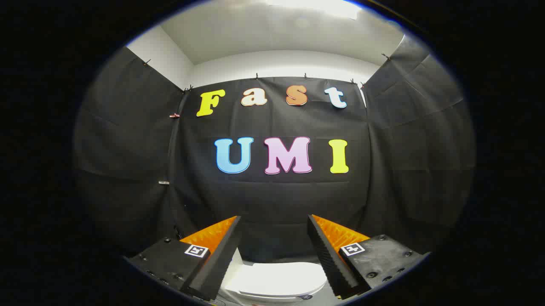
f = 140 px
Which has the lower depth value, the point at (247, 135) or the point at (190, 89)?
[A] the point at (190, 89) [B] the point at (247, 135)
B
Which has the lower depth value, the point at (342, 118) or the point at (181, 209)?
[A] the point at (342, 118) [B] the point at (181, 209)
B
Which has the lower depth value, the point at (172, 162) or the point at (200, 114)?
[A] the point at (172, 162) [B] the point at (200, 114)
A
